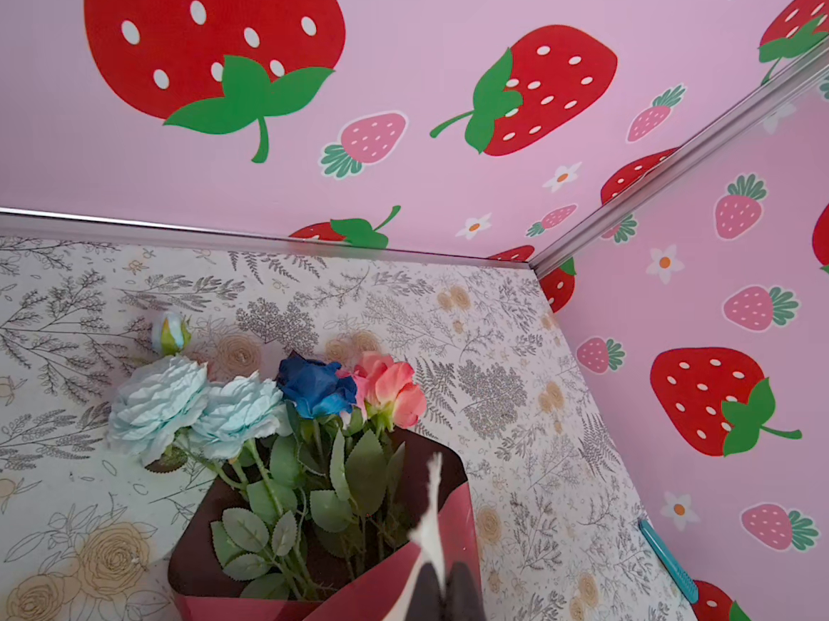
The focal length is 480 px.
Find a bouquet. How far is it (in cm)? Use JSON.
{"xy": [292, 441], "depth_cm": 40.1}
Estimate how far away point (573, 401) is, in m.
0.805
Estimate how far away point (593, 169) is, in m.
0.740
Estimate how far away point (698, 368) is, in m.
0.803
